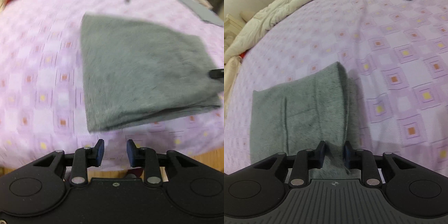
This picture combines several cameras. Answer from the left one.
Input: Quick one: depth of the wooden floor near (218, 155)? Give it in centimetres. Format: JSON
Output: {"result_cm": 79.5}
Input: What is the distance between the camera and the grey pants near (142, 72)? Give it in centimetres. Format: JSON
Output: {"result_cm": 21.8}
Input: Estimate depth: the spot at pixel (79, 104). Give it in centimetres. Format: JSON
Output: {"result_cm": 21.6}
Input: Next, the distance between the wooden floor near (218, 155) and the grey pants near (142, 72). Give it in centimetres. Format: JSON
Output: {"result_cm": 113.1}
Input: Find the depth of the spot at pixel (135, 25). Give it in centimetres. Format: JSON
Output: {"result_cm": 24.8}
